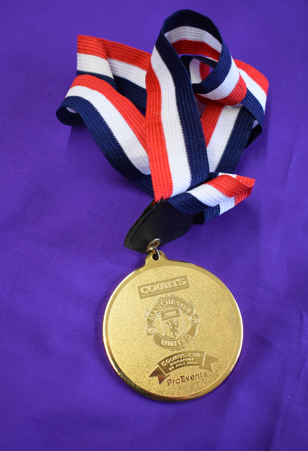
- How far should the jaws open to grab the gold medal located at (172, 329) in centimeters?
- 6.1 cm
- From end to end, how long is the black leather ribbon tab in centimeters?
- 3.5 cm
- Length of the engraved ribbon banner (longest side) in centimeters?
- 3.0 cm
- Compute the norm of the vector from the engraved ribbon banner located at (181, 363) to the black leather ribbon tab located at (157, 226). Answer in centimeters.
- 6.2 cm
